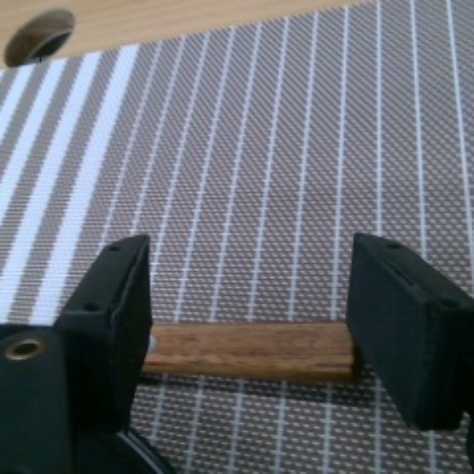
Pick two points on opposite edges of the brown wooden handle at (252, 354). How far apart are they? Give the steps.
True span ≈ 1.5 cm
Edges: (252, 324), (252, 378)
Apparent span = 378 − 324 = 54 px
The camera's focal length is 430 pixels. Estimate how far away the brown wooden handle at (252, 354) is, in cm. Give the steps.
Depth = focal length × true span / apparent span = 430 × 1.5 / 54 = 11.9 cm
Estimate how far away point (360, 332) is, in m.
0.09
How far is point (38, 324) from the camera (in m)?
0.16
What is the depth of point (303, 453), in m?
0.12
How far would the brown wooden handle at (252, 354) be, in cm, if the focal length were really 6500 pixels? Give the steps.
Depth = focal length × true span / apparent span = 6500 × 1.5 / 54 = 180.6 cm
